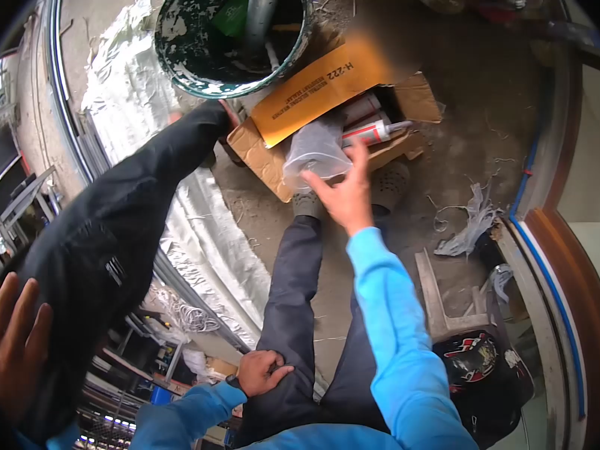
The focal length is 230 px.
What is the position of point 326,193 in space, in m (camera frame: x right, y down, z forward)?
(0.043, -0.053, 0.378)

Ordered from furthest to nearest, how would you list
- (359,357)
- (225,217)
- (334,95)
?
1. (225,217)
2. (359,357)
3. (334,95)

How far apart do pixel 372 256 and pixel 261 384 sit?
13.76 inches

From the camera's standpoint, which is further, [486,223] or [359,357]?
[486,223]

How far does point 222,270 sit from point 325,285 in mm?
646

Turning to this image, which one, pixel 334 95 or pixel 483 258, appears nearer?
pixel 334 95

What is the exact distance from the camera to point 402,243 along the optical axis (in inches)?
35.76

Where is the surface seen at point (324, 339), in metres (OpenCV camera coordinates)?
(0.187, 0.875, 1.614)

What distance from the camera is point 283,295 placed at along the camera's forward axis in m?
0.566

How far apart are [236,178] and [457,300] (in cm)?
133.9

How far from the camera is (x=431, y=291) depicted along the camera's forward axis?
2.509ft

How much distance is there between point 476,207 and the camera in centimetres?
69.3

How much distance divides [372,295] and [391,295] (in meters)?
0.032

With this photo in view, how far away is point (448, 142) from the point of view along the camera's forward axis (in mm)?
613

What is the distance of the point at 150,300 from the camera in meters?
1.798

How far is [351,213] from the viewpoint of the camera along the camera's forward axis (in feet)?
1.206

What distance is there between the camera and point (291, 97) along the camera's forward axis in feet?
1.356

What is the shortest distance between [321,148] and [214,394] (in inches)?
20.55

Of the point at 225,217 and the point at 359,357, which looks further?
the point at 225,217

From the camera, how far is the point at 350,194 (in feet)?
1.219

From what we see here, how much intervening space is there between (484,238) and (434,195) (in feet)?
0.885

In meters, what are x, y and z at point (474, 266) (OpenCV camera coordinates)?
(0.936, 0.216, 0.967)

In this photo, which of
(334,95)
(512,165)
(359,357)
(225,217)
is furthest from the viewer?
(225,217)
